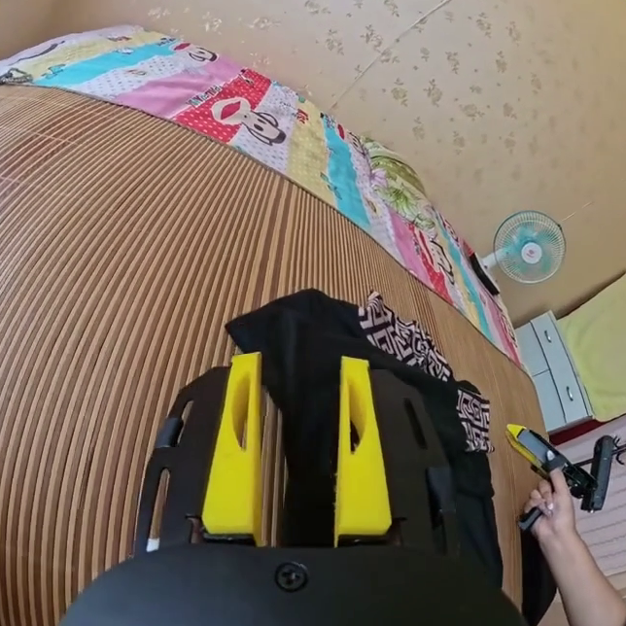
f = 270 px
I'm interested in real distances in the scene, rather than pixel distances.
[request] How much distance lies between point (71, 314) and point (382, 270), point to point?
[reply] Approx. 46.3 cm.
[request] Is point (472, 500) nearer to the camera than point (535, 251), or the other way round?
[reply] Point (472, 500).
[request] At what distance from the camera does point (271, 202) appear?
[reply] Approx. 38.3 cm.
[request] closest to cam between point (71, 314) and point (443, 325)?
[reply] Point (71, 314).
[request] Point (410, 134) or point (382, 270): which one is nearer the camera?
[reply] Point (382, 270).
